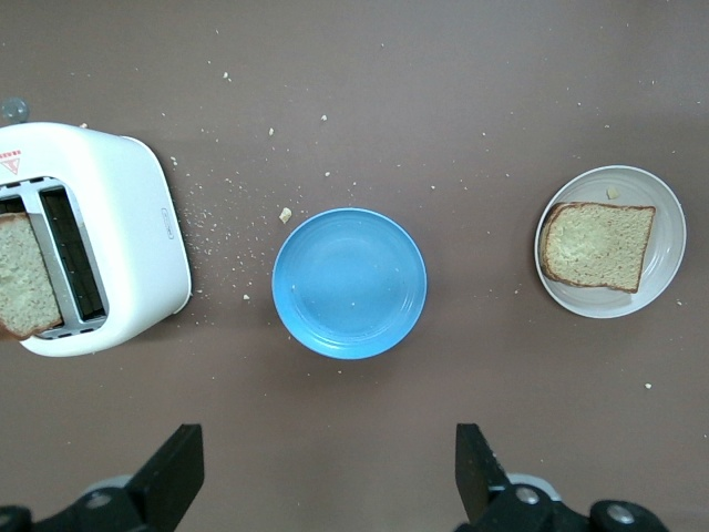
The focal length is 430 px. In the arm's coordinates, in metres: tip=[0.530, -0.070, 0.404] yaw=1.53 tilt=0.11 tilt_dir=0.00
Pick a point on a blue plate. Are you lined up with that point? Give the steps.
Blue plate: at (348, 270)
Spot straight below the gripper: (348, 257)
Gap right in the image ≈ -0.001 m
Gap up in the image ≈ -0.018 m
Image right, in the arm's axes = (cos(yaw), sin(yaw)) = (cos(1.53), sin(1.53)) = (0.041, 0.999)
Image up, in the arm's axes = (-sin(yaw), cos(yaw)) = (-0.999, 0.041)
Move = gap right * image right + gap up * image up = -0.001 * (0.041, 0.999) + (-0.018) * (-0.999, 0.041) = (0.018, -0.002) m
Target = tip + move = (0.530, -0.070) + (0.018, -0.002) = (0.548, -0.072) m
Length of the move = sqrt(0.018^2 + (-0.002)^2) = 0.018 m
Lined up (within 0.02 m)? 0.018 < 0.02, so yes
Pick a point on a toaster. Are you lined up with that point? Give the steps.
Toaster: at (90, 187)
Spot straight below the gripper: (348, 257)
Gap right in the image ≈ -0.234 m
Gap up in the image ≈ 0.096 m
Image right, in the arm's axes = (cos(yaw), sin(yaw)) = (cos(1.53), sin(1.53)) = (0.041, 0.999)
Image up, in the arm's axes = (-sin(yaw), cos(yaw)) = (-0.999, 0.041)
Move = gap right * image right + gap up * image up = -0.234 * (0.041, 0.999) + 0.096 * (-0.999, 0.041) = (-0.105, -0.230) m
Target = tip + move = (0.530, -0.070) + (-0.105, -0.230) = (0.425, -0.300) m
Length of the move = sqrt((-0.105)^2 + (-0.230)^2) = 0.253 m
Lined up (within 0.02 m)? 0.253 >= 0.02, so no
